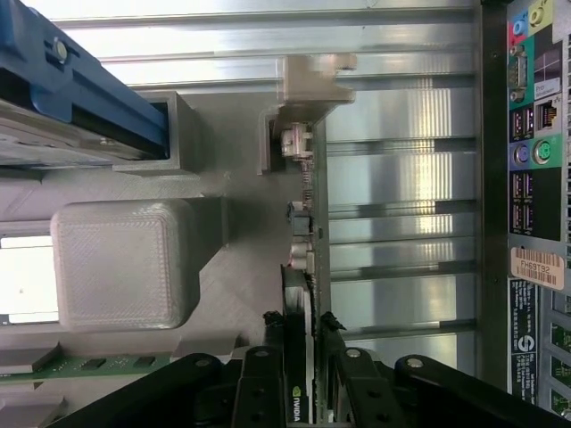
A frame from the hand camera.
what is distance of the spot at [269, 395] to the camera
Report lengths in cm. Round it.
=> 8 cm, roughly.
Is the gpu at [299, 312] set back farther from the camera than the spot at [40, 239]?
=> Nope.
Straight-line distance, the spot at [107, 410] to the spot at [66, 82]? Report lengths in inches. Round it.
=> approx 3 in
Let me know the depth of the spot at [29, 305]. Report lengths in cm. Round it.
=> The camera is 20 cm from the spot at [29, 305].
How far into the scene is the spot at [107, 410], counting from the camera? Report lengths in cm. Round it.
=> 8 cm from the camera.
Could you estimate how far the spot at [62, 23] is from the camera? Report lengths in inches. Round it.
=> I'd say 8 in.
